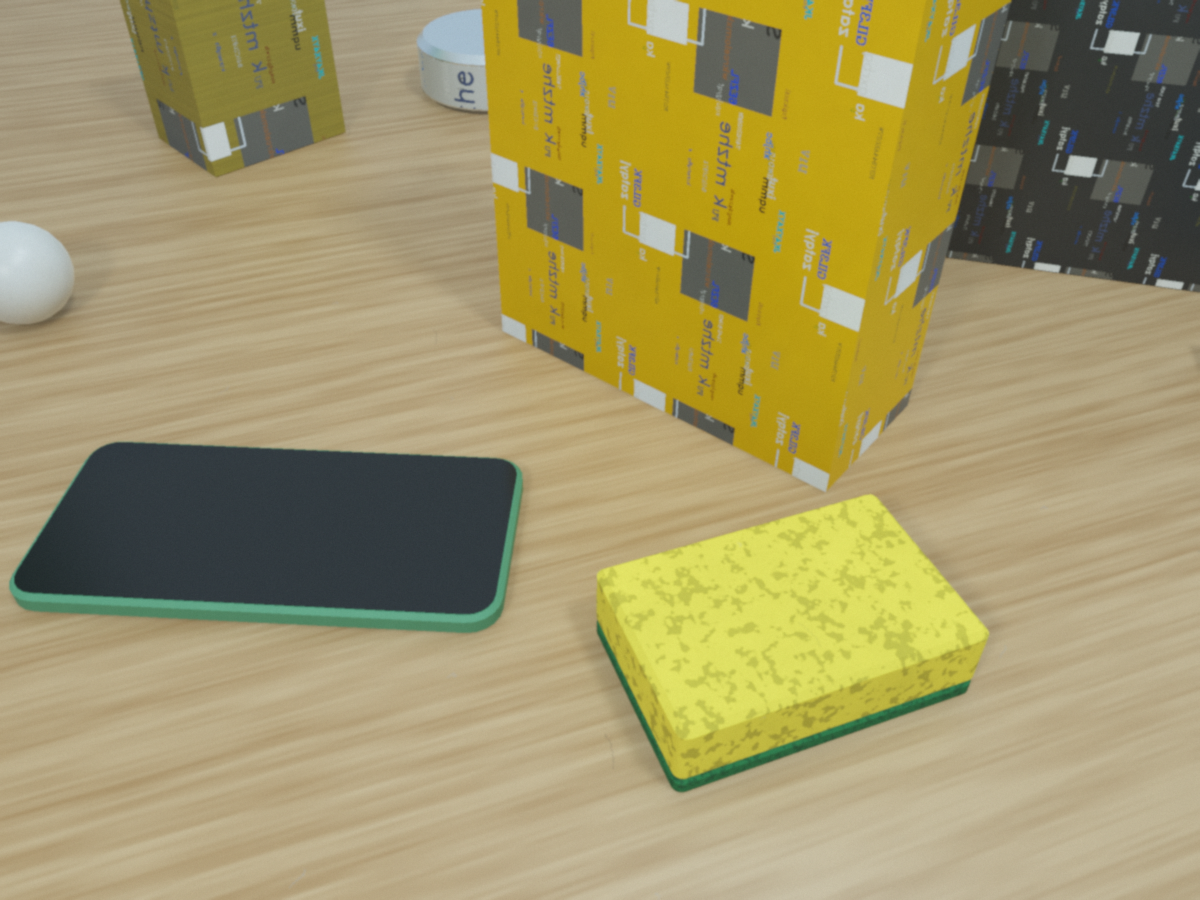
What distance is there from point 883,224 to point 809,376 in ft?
0.206

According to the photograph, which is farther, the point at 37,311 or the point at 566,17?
the point at 37,311

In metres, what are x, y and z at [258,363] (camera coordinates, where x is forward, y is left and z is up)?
(0.435, 0.141, 0.036)

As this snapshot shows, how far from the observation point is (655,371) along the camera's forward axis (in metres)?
0.402

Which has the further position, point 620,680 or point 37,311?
point 37,311

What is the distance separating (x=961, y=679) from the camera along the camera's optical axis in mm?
305

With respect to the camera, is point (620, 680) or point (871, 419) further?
point (871, 419)

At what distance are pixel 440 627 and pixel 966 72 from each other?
0.229 m

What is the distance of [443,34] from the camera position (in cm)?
62.1

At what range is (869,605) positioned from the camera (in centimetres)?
30.2

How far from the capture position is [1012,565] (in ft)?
1.155

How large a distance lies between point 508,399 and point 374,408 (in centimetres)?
5.3

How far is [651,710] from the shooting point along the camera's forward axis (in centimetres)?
28.9

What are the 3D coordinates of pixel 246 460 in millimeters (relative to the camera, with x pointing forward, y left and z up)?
(377, 127, -4)

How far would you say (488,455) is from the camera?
39.2 cm

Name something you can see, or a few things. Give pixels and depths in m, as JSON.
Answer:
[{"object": "sponge", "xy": [783, 638], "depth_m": 0.292}]

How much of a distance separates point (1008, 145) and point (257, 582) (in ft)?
1.178

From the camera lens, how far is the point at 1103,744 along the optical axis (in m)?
0.300
